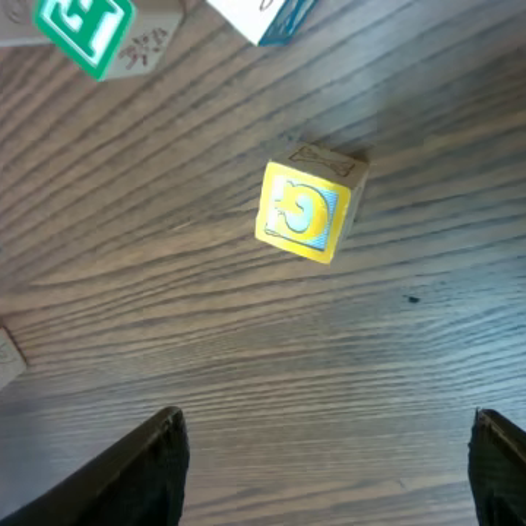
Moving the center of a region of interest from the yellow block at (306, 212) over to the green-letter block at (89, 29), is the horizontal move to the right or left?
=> left
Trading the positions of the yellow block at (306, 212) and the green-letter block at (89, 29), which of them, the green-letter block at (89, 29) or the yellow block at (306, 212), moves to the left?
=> the yellow block
